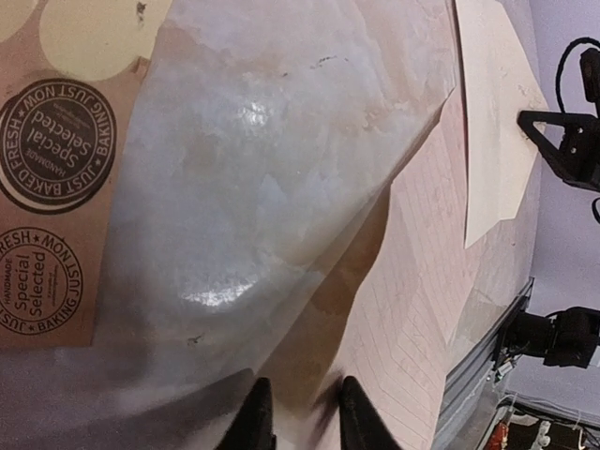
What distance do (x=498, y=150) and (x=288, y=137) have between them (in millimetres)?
240

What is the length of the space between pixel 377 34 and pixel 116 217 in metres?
0.120

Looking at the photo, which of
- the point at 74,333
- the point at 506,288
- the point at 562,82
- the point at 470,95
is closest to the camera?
the point at 74,333

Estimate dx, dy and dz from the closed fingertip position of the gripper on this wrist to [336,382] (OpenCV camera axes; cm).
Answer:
(1.2, 1.1, 2.5)

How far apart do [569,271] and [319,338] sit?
682mm

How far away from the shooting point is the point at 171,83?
70 mm

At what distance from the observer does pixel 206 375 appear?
0.088m

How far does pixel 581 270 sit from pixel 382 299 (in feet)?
2.123

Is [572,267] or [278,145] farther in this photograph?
[572,267]

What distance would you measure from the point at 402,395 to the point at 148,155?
0.177 m

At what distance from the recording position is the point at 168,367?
79mm

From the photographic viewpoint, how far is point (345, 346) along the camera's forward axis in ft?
0.411

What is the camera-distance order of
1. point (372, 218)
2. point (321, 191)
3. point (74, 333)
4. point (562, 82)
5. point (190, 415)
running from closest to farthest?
point (74, 333) → point (190, 415) → point (321, 191) → point (372, 218) → point (562, 82)

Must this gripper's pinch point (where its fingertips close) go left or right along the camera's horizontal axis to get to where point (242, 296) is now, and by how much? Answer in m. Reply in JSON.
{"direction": "left", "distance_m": 0.018}

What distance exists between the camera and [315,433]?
0.367 feet

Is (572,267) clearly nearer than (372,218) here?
No

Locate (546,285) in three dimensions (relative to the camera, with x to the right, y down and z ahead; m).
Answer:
(0.520, 0.127, 0.563)

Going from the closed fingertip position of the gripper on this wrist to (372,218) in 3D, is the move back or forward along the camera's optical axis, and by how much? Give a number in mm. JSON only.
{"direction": "forward", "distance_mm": 37}

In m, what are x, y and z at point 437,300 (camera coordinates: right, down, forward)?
(0.085, 0.047, 0.191)

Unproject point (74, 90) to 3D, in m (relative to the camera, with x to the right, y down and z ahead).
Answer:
(-0.047, -0.028, 0.054)

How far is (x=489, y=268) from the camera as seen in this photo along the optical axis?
11.02 inches

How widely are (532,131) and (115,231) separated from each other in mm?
330

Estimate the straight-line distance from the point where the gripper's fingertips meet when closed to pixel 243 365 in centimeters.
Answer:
2.1

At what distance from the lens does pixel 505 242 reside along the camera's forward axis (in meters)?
0.316

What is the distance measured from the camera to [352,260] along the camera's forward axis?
0.125 m

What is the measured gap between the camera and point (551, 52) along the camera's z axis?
494 mm

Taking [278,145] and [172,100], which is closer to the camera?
[172,100]
